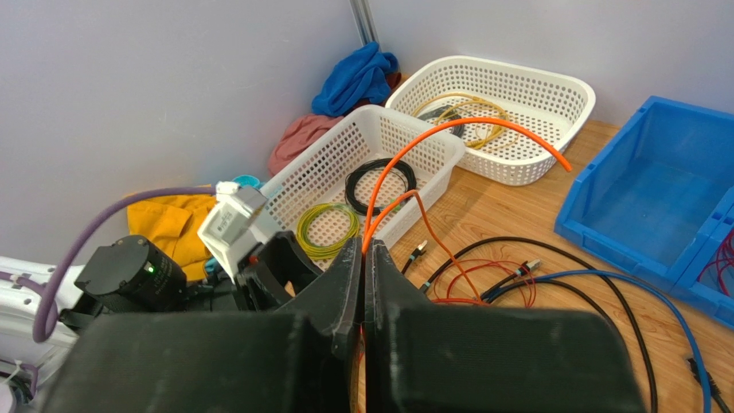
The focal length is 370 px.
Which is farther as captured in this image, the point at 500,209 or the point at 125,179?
the point at 125,179

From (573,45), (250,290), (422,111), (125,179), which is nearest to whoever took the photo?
(250,290)

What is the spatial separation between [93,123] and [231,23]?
0.31 meters

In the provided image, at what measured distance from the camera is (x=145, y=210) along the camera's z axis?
70.5 cm

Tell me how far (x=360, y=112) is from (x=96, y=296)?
1.852 ft

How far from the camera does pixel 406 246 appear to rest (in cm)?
63.8

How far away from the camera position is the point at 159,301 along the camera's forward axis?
0.30 m

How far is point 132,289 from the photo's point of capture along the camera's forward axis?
0.28 metres

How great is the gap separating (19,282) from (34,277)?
0.036 feet

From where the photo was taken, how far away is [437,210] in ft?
2.20

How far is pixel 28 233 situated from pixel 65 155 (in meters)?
0.15

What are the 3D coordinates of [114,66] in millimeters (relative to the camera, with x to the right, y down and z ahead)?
(-419, -234, 618)

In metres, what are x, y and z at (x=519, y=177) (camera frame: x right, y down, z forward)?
(0.263, -0.047, 0.618)

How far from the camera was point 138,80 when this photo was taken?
2.131 ft

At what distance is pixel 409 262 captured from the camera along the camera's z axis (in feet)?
2.01

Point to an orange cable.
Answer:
(465, 121)

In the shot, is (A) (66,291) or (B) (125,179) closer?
(A) (66,291)

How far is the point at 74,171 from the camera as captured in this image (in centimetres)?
63.7
